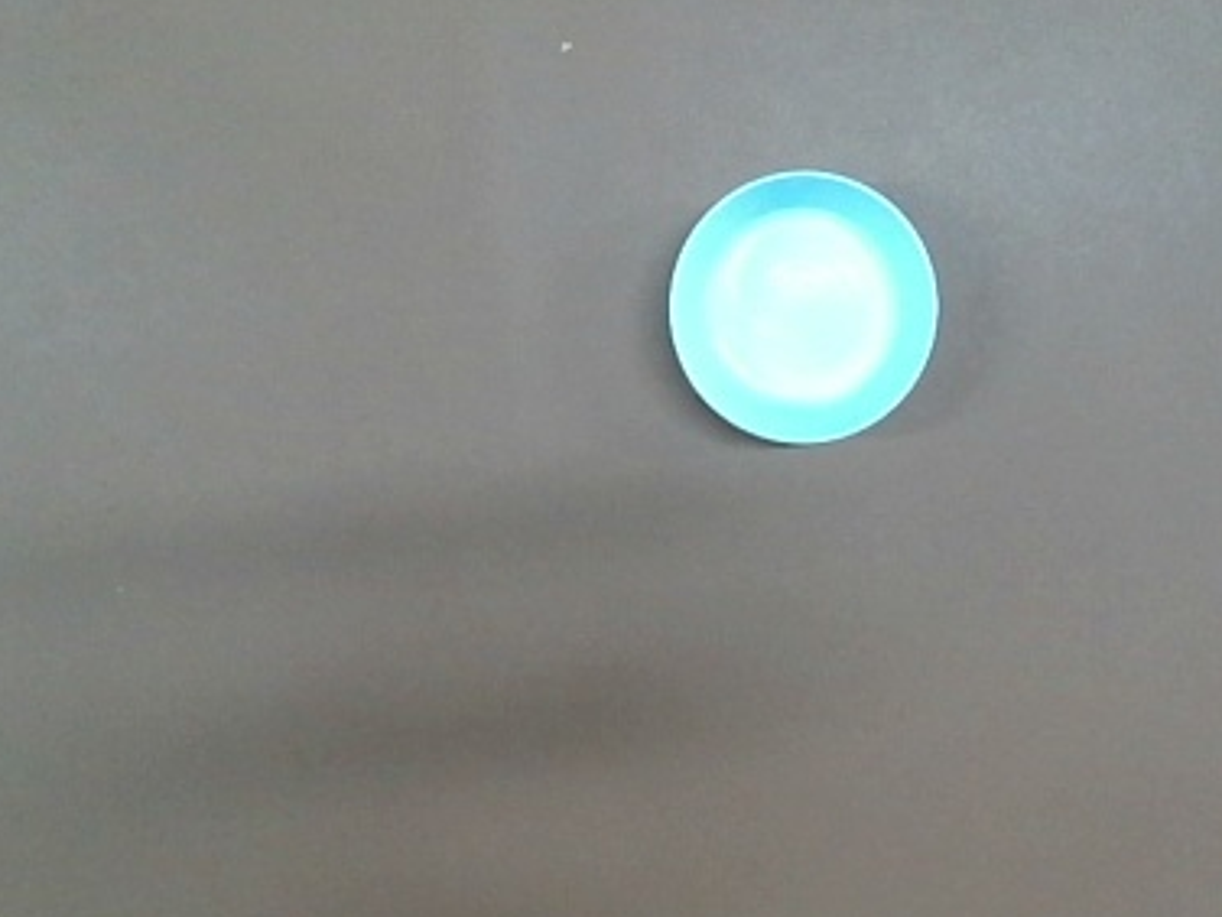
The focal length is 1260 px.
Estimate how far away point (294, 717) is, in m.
0.642
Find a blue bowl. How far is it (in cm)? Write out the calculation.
Position in the image: (804, 304)
Opposite edges: (706, 404), (899, 211)
Size in pixels = sqrt((899 - 706)**2 + (404 - 211)**2) = 273 px
Real size ~ 12.3 cm
Distance from the camera = focal length * real size / size in pixels = 1260 * 12.3 / 273 = 56.8 cm
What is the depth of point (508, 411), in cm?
60.9
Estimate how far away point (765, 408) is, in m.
0.593
